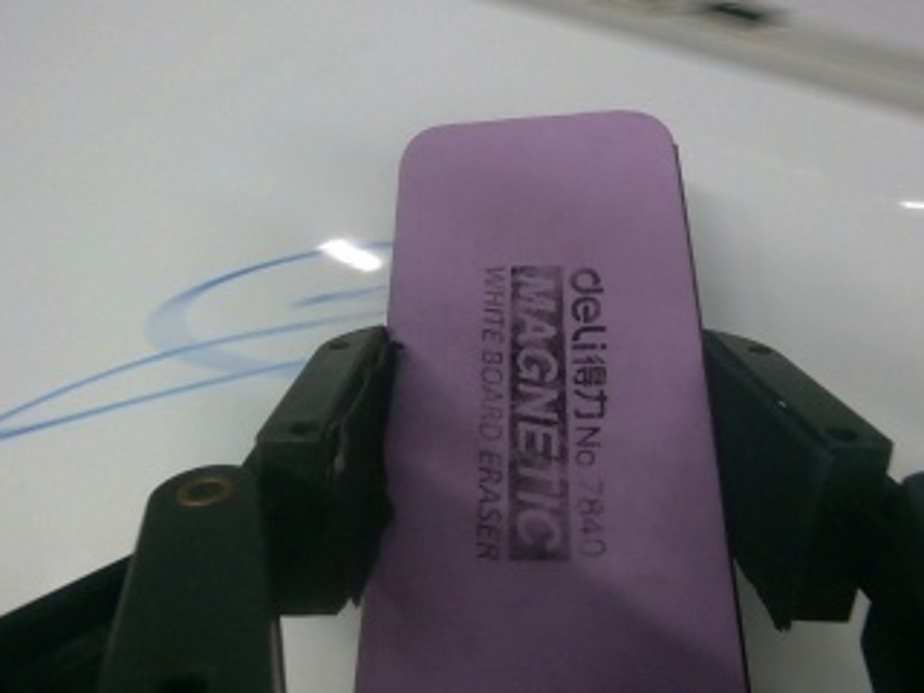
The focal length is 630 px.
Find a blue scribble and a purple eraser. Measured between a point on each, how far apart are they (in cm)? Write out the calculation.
Blue scribble: pixel (171, 336), depth: about 14.0 cm
Purple eraser: pixel (550, 587), depth: about 7.6 cm
Offset across the image: about 8.4 cm
Depth offset = 14.0 - 7.6 = 6.4 cm
Straight-line distance = sqrt(offset across the image^2 + depth offset^2) = sqrt(8.4^2 + 6.4^2) = 10.6 cm
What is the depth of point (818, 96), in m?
0.146
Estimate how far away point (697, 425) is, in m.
0.081
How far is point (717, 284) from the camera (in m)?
0.131
